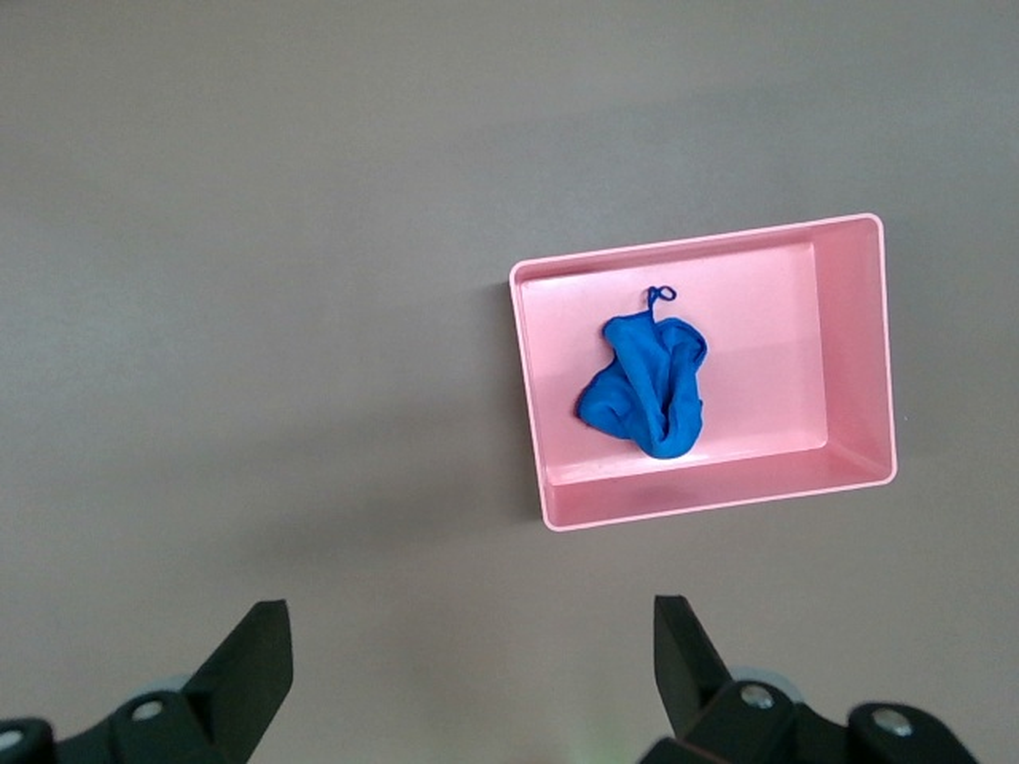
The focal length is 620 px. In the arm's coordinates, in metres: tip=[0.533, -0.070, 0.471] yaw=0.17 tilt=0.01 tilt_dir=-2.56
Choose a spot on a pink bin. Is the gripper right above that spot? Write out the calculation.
Pink bin: pixel (701, 503)
Where the gripper would land: (503, 387)
Error right in the picture ≈ 0.183 m
Error up in the picture ≈ -0.102 m
Picture right, in the arm's axes = (cos(yaw), sin(yaw)) = (cos(0.17), sin(0.17)) = (0.986, 0.169)
Picture up, in the arm's axes = (-sin(yaw), cos(yaw)) = (-0.169, 0.986)
Move = error right · picture right + error up · picture up = 0.183 · (0.986, 0.169) + (-0.102) · (-0.169, 0.986) = (0.198, -0.070) m
New position = tip + move = (0.533, -0.070) + (0.198, -0.070) = (0.731, -0.140) m
Distance to move = √(0.198² + (-0.070)²) = 0.210 m
Lined up (within 0.02 m)? 0.210 ≥ 0.02, so no
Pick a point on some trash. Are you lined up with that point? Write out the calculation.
Trash: pixel (644, 389)
Where the gripper would land: (503, 387)
Error right in the picture ≈ 0.132 m
Error up in the picture ≈ 0.005 m
Picture right, in the arm's axes = (cos(yaw), sin(yaw)) = (cos(0.17), sin(0.17)) = (0.986, 0.169)
Picture up, in the arm's axes = (-sin(yaw), cos(yaw)) = (-0.169, 0.986)
Move = error right · picture right + error up · picture up = 0.132 · (0.986, 0.169) + 0.005 · (-0.169, 0.986) = (0.129, 0.027) m
New position = tip + move = (0.533, -0.070) + (0.129, 0.027) = (0.662, -0.043) m
Distance to move = √(0.129² + 0.027²) = 0.132 m
Lined up (within 0.02 m)? 0.132 ≥ 0.02, so no
